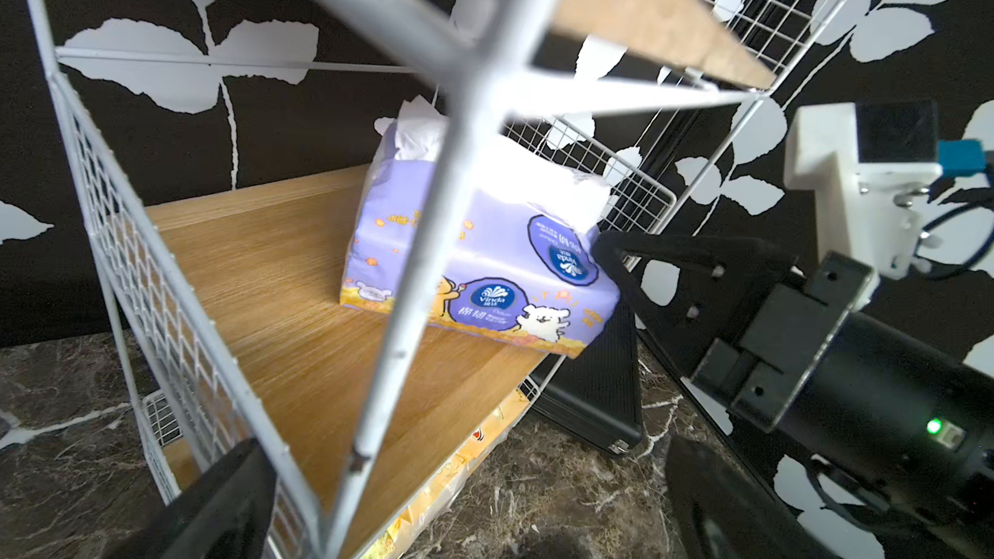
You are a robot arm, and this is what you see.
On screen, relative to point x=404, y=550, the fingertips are higher.
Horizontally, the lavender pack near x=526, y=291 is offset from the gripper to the right.
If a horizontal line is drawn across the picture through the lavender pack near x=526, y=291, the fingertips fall below it.
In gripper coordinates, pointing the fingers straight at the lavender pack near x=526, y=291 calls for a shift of 24 mm right and 24 mm down.
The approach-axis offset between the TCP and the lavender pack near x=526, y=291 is 104 mm.
